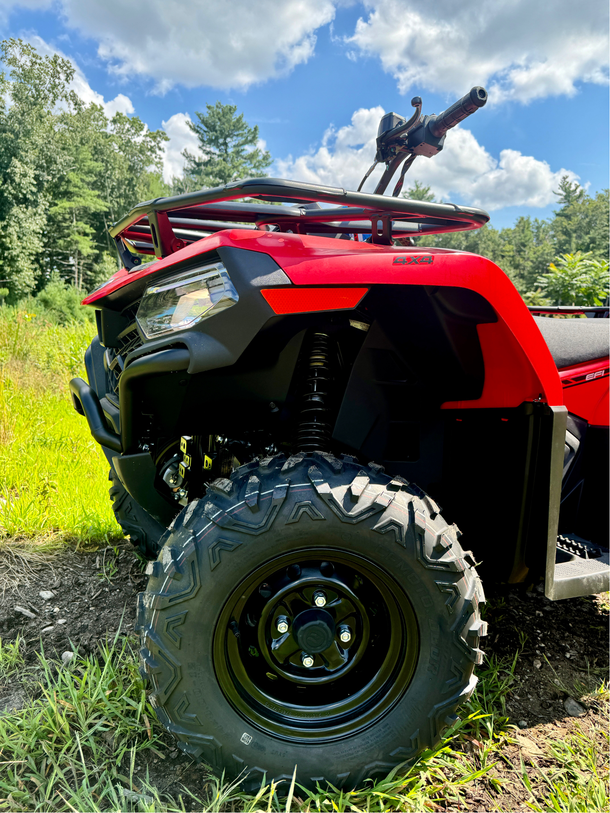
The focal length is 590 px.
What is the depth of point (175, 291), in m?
0.939
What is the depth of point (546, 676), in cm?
124.8
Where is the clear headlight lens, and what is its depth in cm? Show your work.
Location: (186, 300)
Edges: (137, 322), (229, 279)
Size in the image = √((229 - 137)² + (322 - 279)²) = 102 px
Physical size ≈ 15.7 cm
Depth = focal length × physical size / size in the image = 590 × 15.7 / 102 = 90.8 cm
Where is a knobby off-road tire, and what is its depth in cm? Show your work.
Location: (285, 580)
Edges: (143, 670), (475, 572)
Size in the image = √((475 - 143)² + (670 - 572)²) = 346 px
Physical size ≈ 52.4 cm
Depth = focal length × physical size / size in the image = 590 × 52.4 / 346 = 89.4 cm
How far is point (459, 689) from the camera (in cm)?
90.2
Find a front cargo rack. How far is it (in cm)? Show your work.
Location: (281, 214)
Edges: (109, 230), (483, 210)
Size in the image = √((483 - 109)² + (230 - 210)²) = 375 px
Physical size ≈ 72.3 cm
Depth = focal length × physical size / size in the image = 590 × 72.3 / 375 = 113.8 cm
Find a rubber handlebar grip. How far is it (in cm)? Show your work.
Location: (458, 111)
Edges: (431, 133), (485, 90)
Size in the image = √((485 - 431)² + (133 - 90)²) = 69 px
Physical size ≈ 12.7 cm
Depth = focal length × physical size / size in the image = 590 × 12.7 / 69 = 108.6 cm
